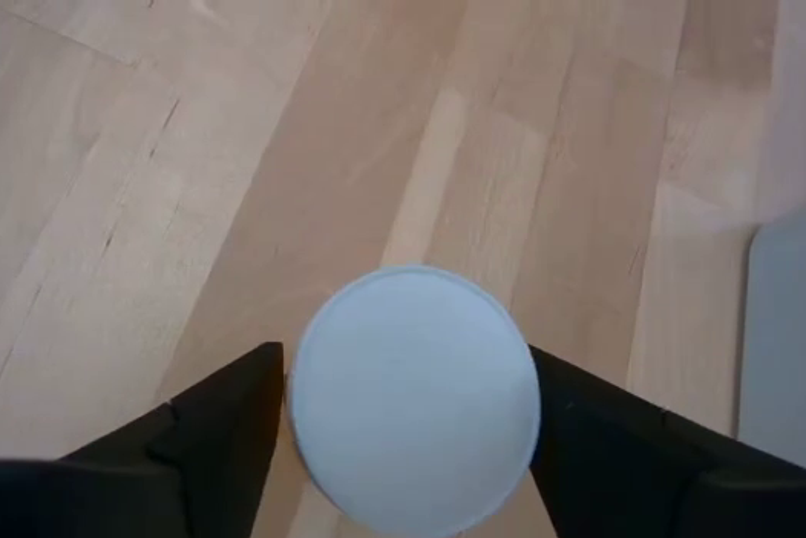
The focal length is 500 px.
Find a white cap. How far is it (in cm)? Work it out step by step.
Position in the image: (416, 391)
Edge pixels: (290, 402), (538, 402)
Size in pixels = 538 - 290 = 248 px
Physical size ≈ 4.5 cm
Depth = focal length × physical size / size in pixels = 500 × 4.5 / 248 = 9.1 cm
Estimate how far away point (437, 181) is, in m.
0.175
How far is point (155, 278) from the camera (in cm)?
14.5
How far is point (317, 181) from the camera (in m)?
0.164
